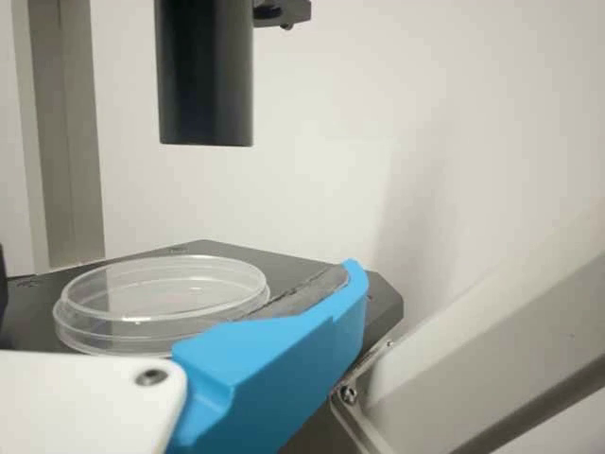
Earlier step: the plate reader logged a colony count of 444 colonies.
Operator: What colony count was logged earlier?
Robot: 444 colonies
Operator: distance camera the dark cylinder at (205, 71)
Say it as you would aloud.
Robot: Eighteen centimetres.
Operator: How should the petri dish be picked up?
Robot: Grip it gently by the sides and keep it level so the lid doesn't slip off.
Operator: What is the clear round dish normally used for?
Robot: Culturing cells or microbes
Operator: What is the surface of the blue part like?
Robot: Smooth and plain
